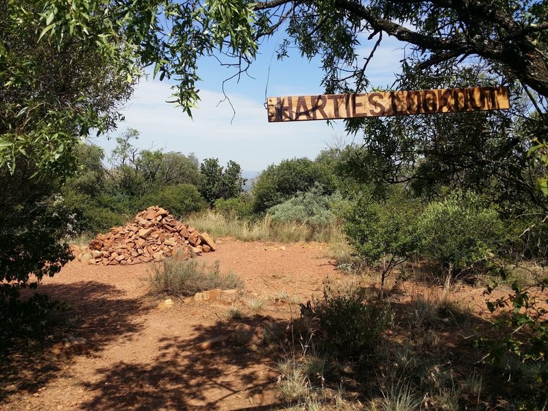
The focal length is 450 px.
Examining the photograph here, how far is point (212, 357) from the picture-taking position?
515 cm

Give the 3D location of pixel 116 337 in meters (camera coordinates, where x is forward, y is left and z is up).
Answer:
(5.95, 2.10, -1.76)

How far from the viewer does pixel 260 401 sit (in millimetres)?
4039

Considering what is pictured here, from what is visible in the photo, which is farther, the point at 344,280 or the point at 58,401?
the point at 344,280

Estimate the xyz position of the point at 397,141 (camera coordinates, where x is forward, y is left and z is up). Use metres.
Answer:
(4.19, -1.16, 0.60)

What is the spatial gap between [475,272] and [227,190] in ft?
50.4

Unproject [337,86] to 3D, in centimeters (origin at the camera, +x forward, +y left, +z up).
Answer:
(480, -68, 128)

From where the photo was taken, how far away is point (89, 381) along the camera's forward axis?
469 cm

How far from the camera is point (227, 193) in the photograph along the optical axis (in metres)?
22.2

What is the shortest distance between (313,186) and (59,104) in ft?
41.0

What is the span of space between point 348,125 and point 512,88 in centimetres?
137

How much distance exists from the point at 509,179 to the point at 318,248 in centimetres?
901

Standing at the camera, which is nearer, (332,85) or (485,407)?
(485,407)

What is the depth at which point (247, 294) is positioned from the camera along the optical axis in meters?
7.38

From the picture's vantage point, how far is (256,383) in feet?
14.4

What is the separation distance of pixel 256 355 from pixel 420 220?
439 cm

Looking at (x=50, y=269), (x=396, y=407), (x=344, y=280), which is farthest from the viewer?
(x=344, y=280)

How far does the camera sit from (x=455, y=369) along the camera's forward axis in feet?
14.7

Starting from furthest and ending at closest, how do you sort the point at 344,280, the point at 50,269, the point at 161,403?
the point at 344,280 → the point at 50,269 → the point at 161,403

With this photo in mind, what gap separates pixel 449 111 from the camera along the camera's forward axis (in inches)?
103

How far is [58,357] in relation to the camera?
523 cm

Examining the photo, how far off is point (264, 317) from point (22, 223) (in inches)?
142

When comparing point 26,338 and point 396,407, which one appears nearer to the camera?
point 396,407
